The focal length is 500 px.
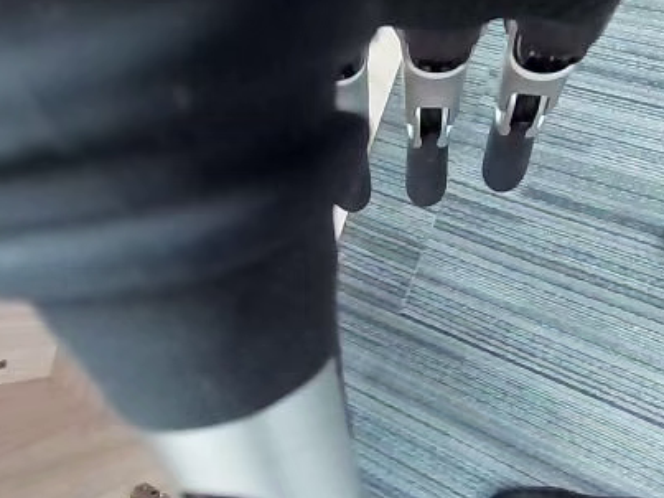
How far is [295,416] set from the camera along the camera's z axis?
0.059m

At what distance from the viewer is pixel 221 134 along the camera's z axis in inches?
1.78

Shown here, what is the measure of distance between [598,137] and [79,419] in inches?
28.82

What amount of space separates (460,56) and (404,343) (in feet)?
1.730

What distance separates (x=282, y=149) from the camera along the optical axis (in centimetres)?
4.9

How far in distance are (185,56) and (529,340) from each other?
585 millimetres

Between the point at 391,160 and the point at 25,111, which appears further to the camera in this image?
the point at 391,160

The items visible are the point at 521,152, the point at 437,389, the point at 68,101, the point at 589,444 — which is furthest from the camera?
the point at 437,389

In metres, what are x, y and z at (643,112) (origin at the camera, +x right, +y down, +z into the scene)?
(0.334, -0.145, 0.534)

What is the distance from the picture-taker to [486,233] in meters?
0.596

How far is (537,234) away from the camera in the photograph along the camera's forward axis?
1.869ft

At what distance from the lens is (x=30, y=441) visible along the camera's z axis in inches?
23.26

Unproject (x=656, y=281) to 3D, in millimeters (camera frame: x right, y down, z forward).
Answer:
(348, 34, 511)

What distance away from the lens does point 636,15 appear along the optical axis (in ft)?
1.792

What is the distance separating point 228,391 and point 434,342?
1.911ft

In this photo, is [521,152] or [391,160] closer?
[521,152]

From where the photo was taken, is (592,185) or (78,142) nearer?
(78,142)

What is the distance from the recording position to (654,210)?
0.520 m

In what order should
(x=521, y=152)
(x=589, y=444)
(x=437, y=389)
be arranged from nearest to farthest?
1. (x=521, y=152)
2. (x=589, y=444)
3. (x=437, y=389)

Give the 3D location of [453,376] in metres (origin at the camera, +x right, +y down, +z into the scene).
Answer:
(0.151, 0.158, 0.594)

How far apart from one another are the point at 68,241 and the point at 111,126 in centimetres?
1.1

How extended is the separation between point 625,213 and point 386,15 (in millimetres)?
562

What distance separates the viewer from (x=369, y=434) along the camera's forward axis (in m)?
0.633
